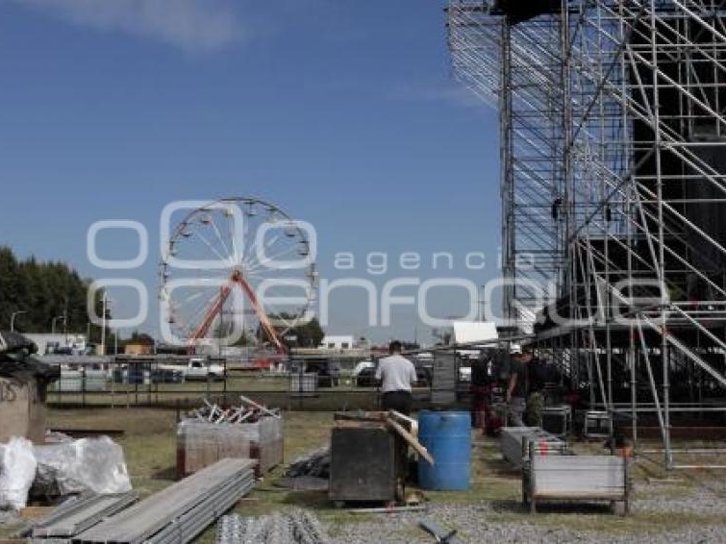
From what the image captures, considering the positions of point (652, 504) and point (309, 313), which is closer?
point (652, 504)

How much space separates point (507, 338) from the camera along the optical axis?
24843 millimetres

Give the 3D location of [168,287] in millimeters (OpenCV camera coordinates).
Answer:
(-8540, 698, 45684)

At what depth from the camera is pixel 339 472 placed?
1023 cm

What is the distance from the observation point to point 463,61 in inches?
1306

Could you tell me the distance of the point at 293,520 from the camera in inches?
372

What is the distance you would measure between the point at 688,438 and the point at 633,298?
2.91 metres

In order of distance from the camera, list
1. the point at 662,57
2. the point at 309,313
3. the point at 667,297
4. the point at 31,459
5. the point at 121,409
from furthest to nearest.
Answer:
the point at 309,313 → the point at 121,409 → the point at 662,57 → the point at 667,297 → the point at 31,459

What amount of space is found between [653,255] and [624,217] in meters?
3.70

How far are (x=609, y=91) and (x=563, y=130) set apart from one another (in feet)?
32.6

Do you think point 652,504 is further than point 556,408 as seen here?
No

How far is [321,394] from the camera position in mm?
32401

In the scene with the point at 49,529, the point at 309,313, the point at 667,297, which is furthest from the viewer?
the point at 309,313

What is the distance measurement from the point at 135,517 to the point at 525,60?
2494 centimetres

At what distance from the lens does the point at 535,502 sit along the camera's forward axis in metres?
10.2

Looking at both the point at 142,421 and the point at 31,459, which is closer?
the point at 31,459

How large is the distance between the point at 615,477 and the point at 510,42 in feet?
72.6

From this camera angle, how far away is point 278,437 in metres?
14.0

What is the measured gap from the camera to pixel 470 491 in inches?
462

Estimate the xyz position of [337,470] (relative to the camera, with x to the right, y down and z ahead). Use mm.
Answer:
(-255, 1950, 10210)

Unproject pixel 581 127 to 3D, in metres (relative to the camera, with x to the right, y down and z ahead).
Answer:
(4.01, -2.66, 19.14)

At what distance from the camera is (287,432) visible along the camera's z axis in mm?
20260

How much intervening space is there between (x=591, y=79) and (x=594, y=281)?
478 cm
